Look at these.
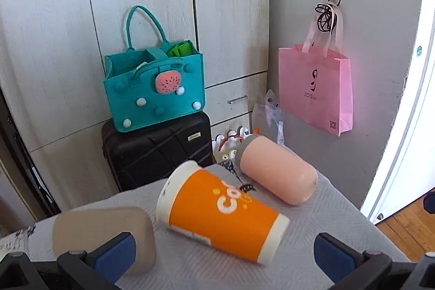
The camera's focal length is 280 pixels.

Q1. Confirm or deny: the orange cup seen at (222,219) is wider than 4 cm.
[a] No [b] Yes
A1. [b] Yes

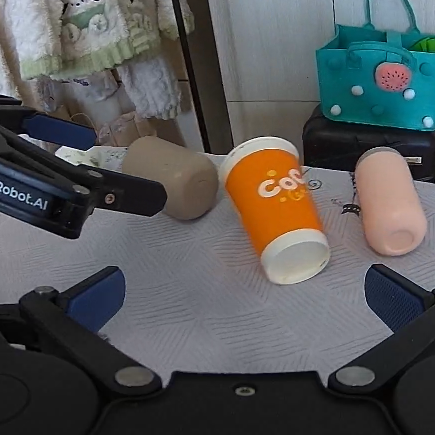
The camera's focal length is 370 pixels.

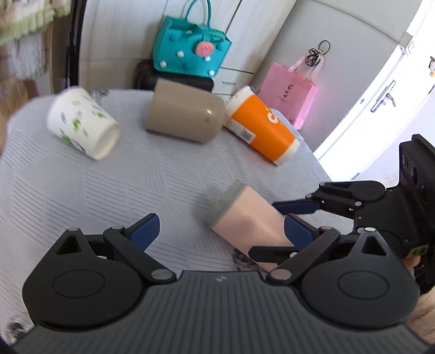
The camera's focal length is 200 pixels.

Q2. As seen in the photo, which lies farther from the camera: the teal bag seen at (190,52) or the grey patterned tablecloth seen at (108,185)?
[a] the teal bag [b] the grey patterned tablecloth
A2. [a] the teal bag

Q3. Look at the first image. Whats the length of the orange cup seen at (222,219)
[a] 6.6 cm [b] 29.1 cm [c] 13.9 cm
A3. [c] 13.9 cm

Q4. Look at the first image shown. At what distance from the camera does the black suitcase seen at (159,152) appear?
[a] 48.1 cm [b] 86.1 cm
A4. [b] 86.1 cm

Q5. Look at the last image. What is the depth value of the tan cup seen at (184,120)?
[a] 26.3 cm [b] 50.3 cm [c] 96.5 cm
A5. [a] 26.3 cm

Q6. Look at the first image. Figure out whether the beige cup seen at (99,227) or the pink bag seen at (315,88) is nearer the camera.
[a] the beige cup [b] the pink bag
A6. [a] the beige cup

